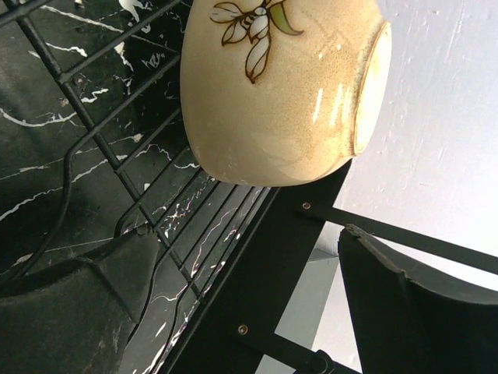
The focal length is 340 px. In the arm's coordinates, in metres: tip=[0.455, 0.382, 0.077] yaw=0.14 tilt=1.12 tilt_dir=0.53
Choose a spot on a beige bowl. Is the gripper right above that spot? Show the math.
Beige bowl: pixel (286, 58)
Where the gripper would land: (147, 199)
Offset right in the picture ≈ 0.010 m
Offset up in the picture ≈ 0.071 m
Picture right, in the arm's axes = (cos(yaw), sin(yaw)) = (cos(0.14), sin(0.14)) = (0.990, 0.140)
Picture up, in the arm's axes = (-sin(yaw), cos(yaw)) = (-0.140, 0.990)
Move = offset right × picture right + offset up × picture up = 0.010 × (0.990, 0.140) + 0.071 × (-0.140, 0.990) = (0.000, 0.072) m
New position = tip + move = (0.455, 0.382) + (0.000, 0.072) = (0.455, 0.454) m
Distance to move = √(0.000² + 0.072²) = 0.072 m
Lined up (within 0.02 m)? 0.072 ≥ 0.02, so no
